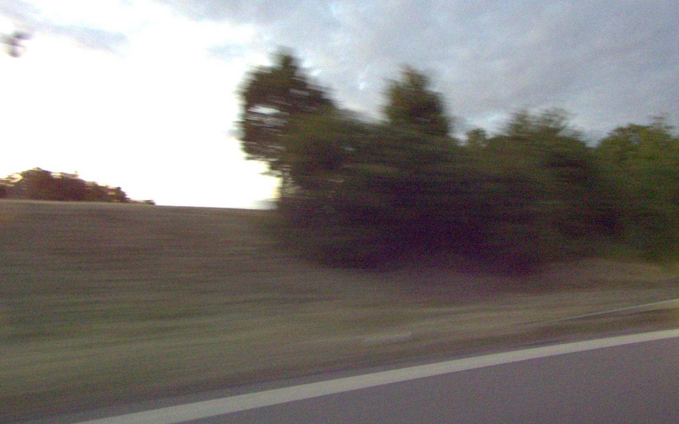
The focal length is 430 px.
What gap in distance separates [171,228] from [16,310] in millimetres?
3896

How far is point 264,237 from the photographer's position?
10558 millimetres

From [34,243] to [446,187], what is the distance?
28.2 ft

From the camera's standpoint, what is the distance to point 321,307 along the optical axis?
7.76 meters

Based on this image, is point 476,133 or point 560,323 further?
point 476,133

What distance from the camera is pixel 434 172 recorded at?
34.6 feet

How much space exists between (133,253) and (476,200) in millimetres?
7933

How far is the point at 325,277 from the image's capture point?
371 inches

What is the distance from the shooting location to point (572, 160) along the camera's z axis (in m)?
15.5

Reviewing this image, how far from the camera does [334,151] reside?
1059cm

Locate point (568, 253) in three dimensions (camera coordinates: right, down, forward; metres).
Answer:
(7.18, 1.24, 13.27)

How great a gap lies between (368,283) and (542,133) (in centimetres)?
1139

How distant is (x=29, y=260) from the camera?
7542mm

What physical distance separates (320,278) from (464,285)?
11.6 feet

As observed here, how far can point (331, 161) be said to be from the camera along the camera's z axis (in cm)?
1202

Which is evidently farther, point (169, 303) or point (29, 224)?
point (29, 224)

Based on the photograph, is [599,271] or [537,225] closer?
[537,225]

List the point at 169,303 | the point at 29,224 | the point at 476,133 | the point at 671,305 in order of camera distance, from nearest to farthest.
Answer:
the point at 169,303
the point at 671,305
the point at 29,224
the point at 476,133

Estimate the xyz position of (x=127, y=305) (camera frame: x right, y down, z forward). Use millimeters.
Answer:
(-3288, 1390, 6723)

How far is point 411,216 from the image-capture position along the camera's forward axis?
37.4ft

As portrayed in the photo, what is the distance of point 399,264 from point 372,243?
0.85 m

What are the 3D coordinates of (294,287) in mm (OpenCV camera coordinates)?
(-890, 1456, 8628)

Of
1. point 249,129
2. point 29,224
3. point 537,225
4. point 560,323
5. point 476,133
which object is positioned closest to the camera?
point 560,323
